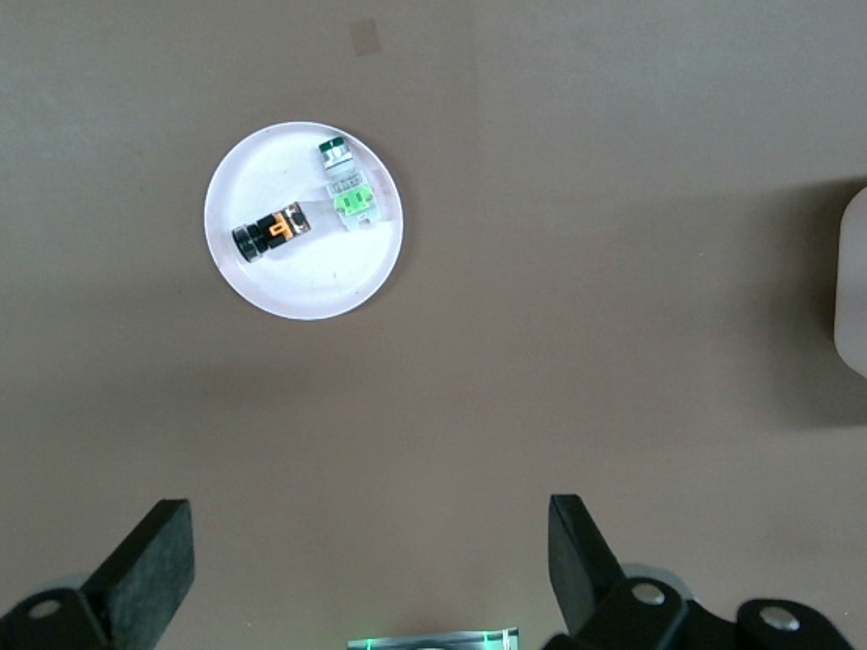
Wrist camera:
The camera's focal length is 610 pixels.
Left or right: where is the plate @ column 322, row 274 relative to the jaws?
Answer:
left
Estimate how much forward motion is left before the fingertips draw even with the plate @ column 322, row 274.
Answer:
42.8 centimeters
